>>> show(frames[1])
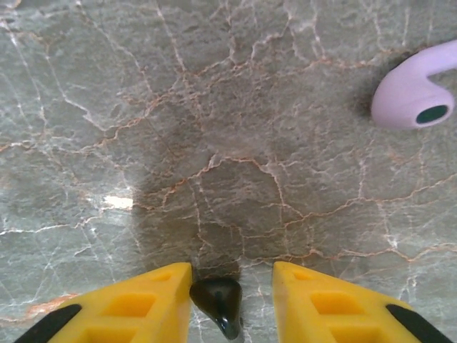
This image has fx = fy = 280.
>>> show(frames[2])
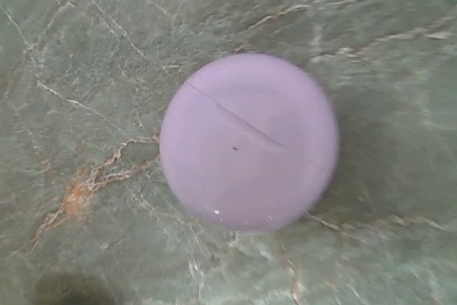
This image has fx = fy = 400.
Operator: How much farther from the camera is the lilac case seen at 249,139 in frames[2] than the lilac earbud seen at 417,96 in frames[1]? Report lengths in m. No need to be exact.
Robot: 0.04
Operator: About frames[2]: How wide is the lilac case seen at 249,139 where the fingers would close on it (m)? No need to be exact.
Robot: 0.05
